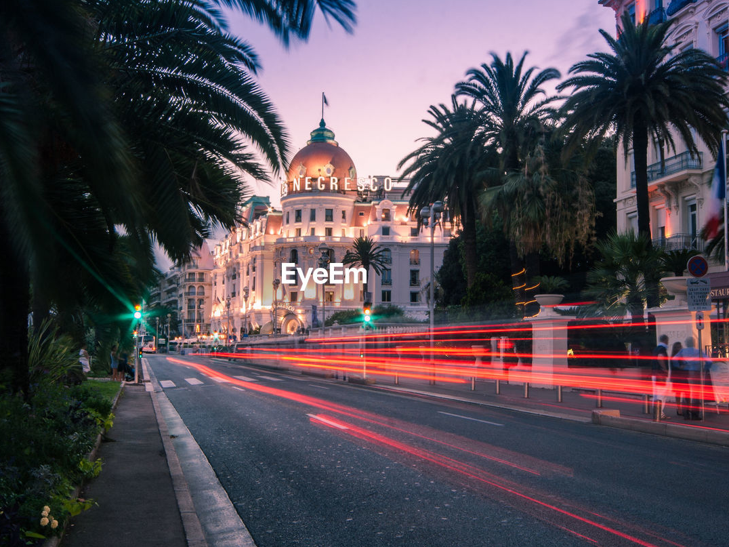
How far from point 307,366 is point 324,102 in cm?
4487

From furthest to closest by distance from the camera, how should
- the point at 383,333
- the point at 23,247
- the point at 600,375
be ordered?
the point at 383,333
the point at 600,375
the point at 23,247

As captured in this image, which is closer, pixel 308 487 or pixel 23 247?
pixel 23 247

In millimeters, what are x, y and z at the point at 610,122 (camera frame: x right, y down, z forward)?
(9269, -5701, 27812)

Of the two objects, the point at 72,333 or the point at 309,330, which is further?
the point at 309,330

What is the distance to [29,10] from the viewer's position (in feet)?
15.4

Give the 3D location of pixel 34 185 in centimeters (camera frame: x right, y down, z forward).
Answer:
(-212, -57, 488)

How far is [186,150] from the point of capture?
10.8 metres

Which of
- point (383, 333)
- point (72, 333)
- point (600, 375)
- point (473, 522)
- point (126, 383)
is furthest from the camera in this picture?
point (383, 333)

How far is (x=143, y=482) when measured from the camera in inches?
369

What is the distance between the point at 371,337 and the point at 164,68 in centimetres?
3660

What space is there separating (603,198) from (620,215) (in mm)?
12755

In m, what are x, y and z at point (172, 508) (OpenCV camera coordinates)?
(-2.02, 2.48, 7.92)

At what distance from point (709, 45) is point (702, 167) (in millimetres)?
5987

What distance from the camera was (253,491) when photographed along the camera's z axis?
9.12 m

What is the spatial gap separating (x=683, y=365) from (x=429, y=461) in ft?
26.8

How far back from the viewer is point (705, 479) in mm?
9374

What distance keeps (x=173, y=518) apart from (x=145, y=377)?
118 feet

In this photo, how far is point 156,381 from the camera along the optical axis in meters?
36.7

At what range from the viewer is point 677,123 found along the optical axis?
26.9 metres

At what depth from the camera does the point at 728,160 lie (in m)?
25.2

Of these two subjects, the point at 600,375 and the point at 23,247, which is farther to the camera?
the point at 600,375

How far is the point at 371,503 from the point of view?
8.15 metres
